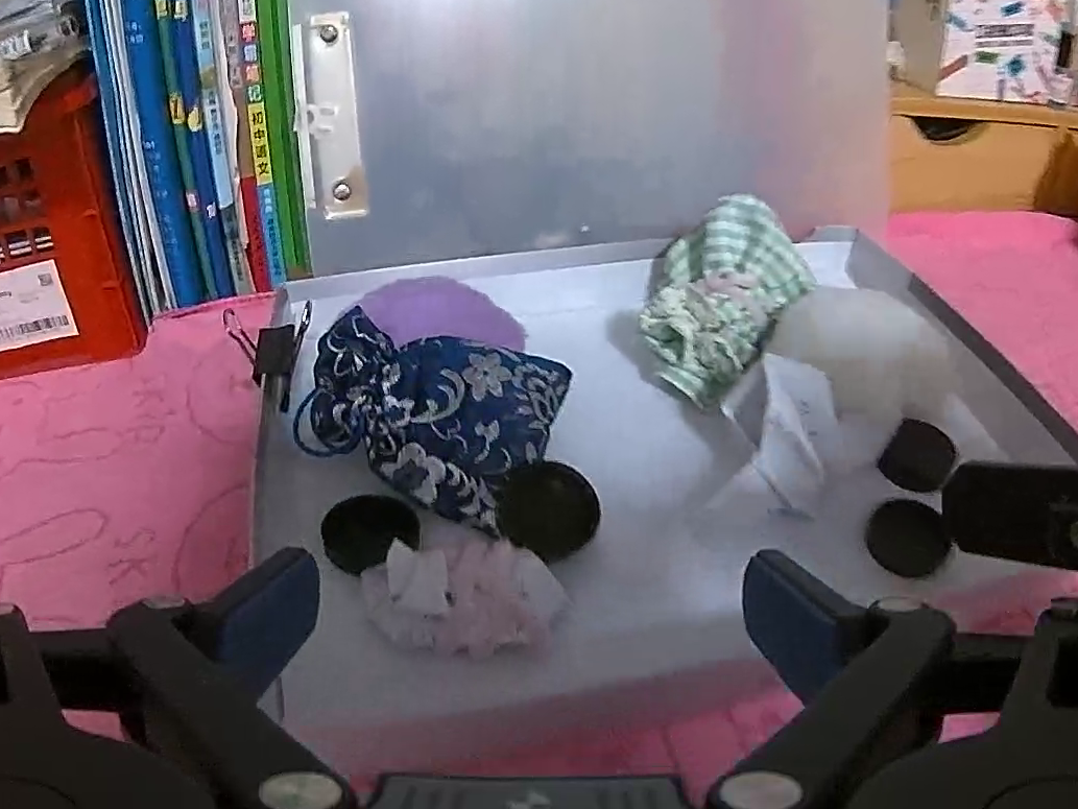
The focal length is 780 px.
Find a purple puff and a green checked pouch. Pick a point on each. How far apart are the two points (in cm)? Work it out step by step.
Purple puff: pixel (430, 314), depth ≈ 31.5 cm
Green checked pouch: pixel (717, 314), depth ≈ 31.3 cm
Difference in the image plane ≈ 11.7 cm
Depth difference = 31.5 - 31.3 = 0.2 cm
Straight-line distance = √(difference in the image plane² + depth difference²) = √(11.7² + 0.2²) = 11.7 cm
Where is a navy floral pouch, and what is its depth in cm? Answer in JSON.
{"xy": [446, 424], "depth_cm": 26.9}
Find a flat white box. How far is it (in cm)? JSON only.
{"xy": [983, 351], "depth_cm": 30.9}
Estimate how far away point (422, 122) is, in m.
0.353
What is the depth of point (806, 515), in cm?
26.9
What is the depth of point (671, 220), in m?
0.395
